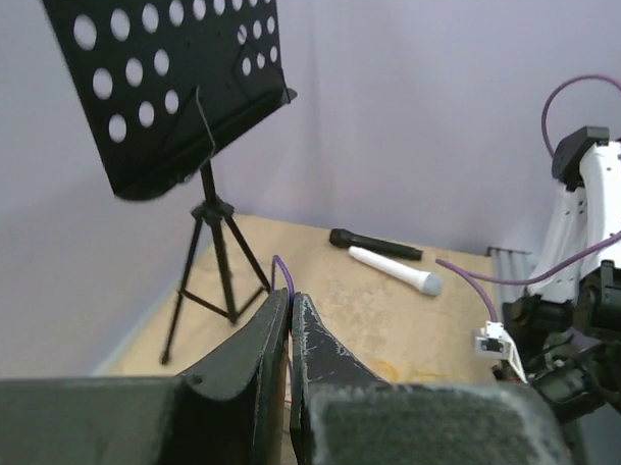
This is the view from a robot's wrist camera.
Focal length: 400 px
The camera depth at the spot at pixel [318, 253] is 100.7 centimeters.
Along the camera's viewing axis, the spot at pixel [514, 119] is 81.0 centimeters out.
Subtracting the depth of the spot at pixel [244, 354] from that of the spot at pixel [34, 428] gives -5.6 centimeters.
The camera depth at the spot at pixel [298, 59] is 88.4 centimeters.
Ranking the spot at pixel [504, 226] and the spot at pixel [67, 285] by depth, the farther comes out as the spot at pixel [504, 226].
